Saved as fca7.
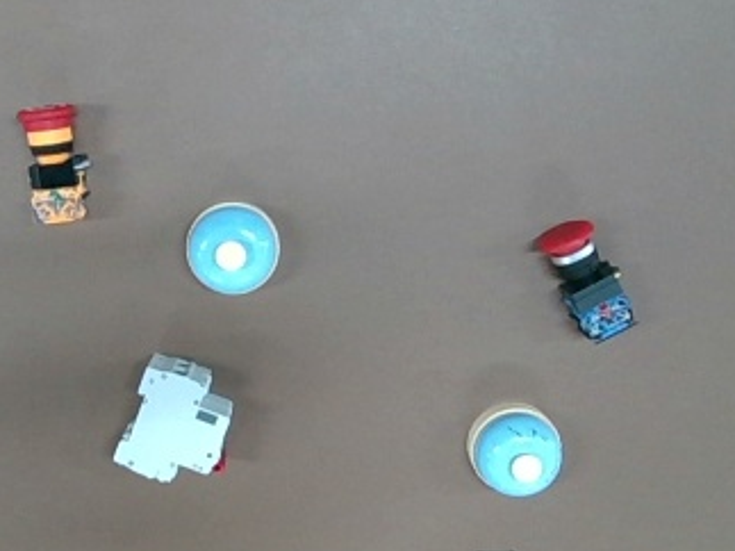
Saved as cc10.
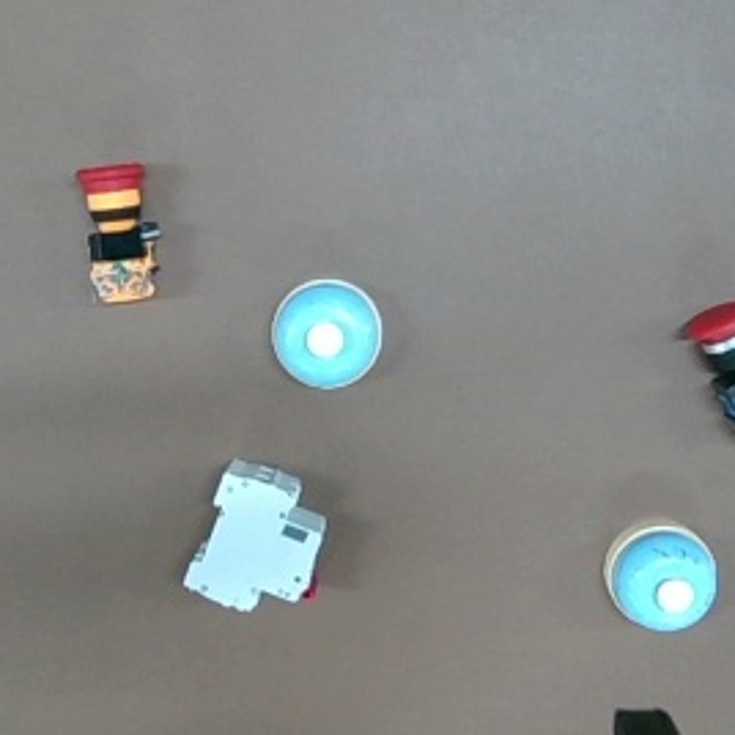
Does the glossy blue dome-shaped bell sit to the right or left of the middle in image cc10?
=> right
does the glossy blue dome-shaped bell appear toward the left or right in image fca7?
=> left
